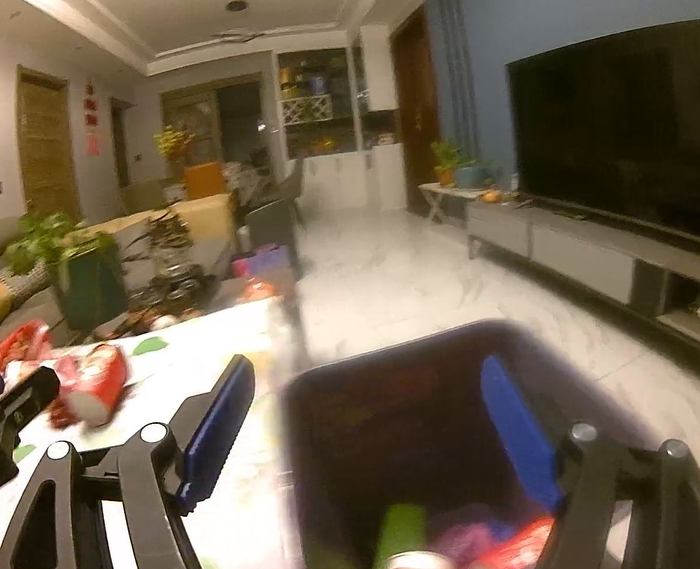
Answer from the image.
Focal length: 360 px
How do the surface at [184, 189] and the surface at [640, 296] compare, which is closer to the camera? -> The surface at [640, 296]
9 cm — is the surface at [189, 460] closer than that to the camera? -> Yep
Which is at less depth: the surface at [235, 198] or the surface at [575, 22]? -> The surface at [575, 22]
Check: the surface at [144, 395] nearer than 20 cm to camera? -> Nope
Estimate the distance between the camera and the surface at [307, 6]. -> Roughly 311.7 cm
